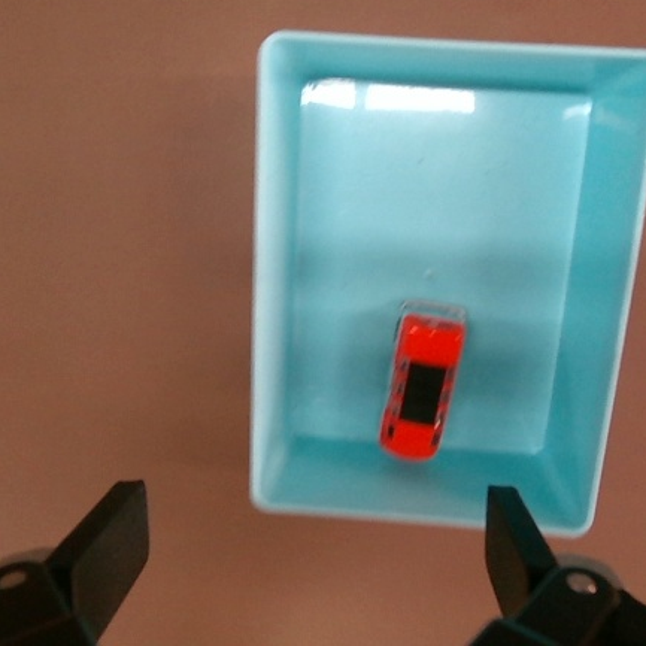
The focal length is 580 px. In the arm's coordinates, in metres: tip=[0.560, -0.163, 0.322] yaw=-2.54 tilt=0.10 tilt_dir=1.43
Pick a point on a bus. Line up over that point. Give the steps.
Bus: at (422, 387)
Spot straight below the gripper: (370, 288)
Offset right in the image ≈ 0.042 m
Offset up in the image ≈ -0.065 m
Image right, in the arm's axes = (cos(yaw), sin(yaw)) = (cos(-2.54), sin(-2.54)) = (-0.824, -0.566)
Image up, in the arm's axes = (-sin(yaw), cos(yaw)) = (0.566, -0.824)
Move = offset right · image right + offset up · image up = 0.042 · (-0.824, -0.566) + (-0.065) · (0.566, -0.824) = (-0.071, 0.030) m
Goal = tip + move = (0.560, -0.163) + (-0.071, 0.030) = (0.489, -0.133) m
Distance to move = √((-0.071)² + 0.030²) = 0.077 m
Lined up to begin with (within 0.02 m)? 0.077 ≥ 0.02, so no
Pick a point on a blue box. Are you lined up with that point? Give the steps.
Blue box: at (624, 260)
Spot straight below the gripper: (370, 288)
Offset right in the image ≈ 0.168 m
Offset up in the image ≈ 0.036 m
Image right, in the arm's axes = (cos(yaw), sin(yaw)) = (cos(-2.54), sin(-2.54)) = (-0.824, -0.566)
Image up, in the arm's axes = (-sin(yaw), cos(yaw)) = (0.566, -0.824)
Move = offset right · image right + offset up · image up = 0.168 · (-0.824, -0.566) + 0.036 · (0.566, -0.824) = (-0.118, -0.125) m
Goal = tip + move = (0.560, -0.163) + (-0.118, -0.125) = (0.442, -0.288) m
Distance to move = √((-0.118)² + (-0.125)²) = 0.172 m
Lined up (within 0.02 m)? 0.172 ≥ 0.02, so no
